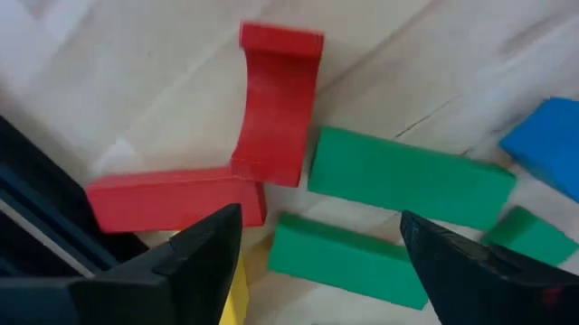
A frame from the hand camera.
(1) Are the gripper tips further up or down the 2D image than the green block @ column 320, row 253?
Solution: Up.
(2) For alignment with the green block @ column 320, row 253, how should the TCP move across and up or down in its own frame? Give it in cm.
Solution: 0.5 cm right, 4.3 cm down.
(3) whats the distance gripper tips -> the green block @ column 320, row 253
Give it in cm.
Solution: Approx. 5.6 cm.
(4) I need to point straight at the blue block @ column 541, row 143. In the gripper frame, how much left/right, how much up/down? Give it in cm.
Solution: 9.4 cm right, 2.3 cm up.
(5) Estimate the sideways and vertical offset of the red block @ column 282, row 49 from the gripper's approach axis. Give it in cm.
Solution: 1.4 cm left, 5.9 cm up.
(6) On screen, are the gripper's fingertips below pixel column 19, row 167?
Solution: Yes.
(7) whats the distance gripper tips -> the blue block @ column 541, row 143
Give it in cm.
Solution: Approx. 9.9 cm.
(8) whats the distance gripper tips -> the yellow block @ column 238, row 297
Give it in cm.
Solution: Approx. 8.7 cm.
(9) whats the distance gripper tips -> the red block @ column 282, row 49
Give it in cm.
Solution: Approx. 6.3 cm.
